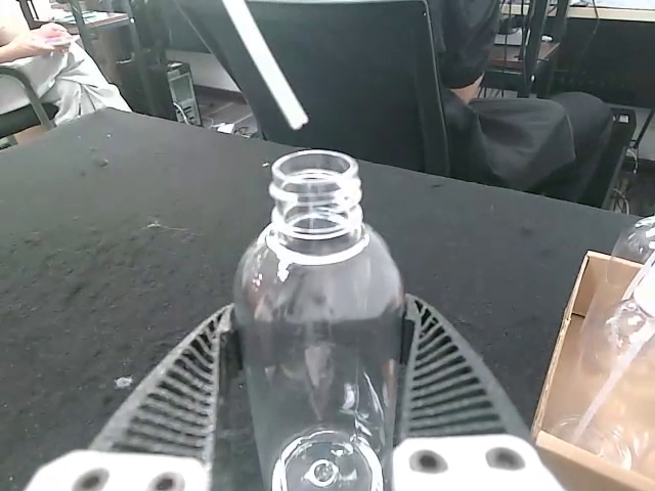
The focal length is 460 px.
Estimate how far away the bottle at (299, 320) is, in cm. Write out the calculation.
Actual size: about 4.2 cm
Opposite edges: (236, 320), (401, 320)
Size in pixels = 401 - 236 = 165 px
Depth = focal length * actual size / size in pixels = 460 * 4.2 / 165 = 11.7 cm
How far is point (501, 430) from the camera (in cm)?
8.5
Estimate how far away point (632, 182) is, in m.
1.69
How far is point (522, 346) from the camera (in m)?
0.30
